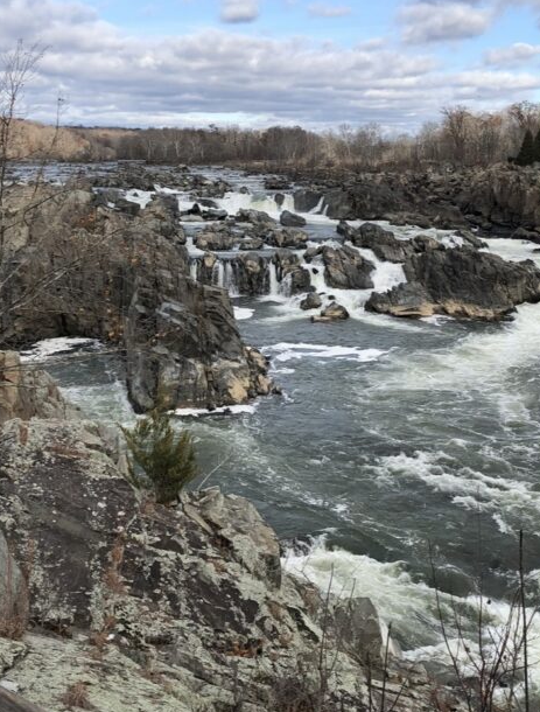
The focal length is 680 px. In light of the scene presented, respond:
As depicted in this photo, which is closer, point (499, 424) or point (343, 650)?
point (343, 650)

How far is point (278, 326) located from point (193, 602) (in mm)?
21129

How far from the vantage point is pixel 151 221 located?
105 feet

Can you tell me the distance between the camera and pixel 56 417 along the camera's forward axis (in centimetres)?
1266

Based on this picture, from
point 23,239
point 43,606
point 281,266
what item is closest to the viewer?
point 43,606

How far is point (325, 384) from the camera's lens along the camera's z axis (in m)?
21.4

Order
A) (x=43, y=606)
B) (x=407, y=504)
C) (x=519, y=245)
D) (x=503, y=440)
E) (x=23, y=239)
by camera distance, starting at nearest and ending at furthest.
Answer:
(x=43, y=606) → (x=407, y=504) → (x=503, y=440) → (x=23, y=239) → (x=519, y=245)

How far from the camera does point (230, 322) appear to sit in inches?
882

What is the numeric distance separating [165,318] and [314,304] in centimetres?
1038

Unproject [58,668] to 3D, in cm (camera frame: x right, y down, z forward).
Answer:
(-139, 202, 469)

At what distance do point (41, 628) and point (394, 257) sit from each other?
104ft

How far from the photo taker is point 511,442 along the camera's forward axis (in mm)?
17390

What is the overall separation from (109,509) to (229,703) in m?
2.75

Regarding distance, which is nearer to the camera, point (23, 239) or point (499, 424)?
point (499, 424)

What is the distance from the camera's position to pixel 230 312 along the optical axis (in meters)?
23.2

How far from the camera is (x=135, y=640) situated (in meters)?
6.05

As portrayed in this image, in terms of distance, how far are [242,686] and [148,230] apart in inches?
864

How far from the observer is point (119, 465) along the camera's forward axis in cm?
930

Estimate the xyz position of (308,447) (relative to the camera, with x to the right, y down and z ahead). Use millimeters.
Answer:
(942, 2194, 17042)

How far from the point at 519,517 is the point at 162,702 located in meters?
10.7

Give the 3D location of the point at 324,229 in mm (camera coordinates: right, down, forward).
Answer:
(3823, -8893, 46607)

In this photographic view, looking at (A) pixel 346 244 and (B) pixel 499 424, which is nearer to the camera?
(B) pixel 499 424

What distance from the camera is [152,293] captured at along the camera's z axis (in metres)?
22.5
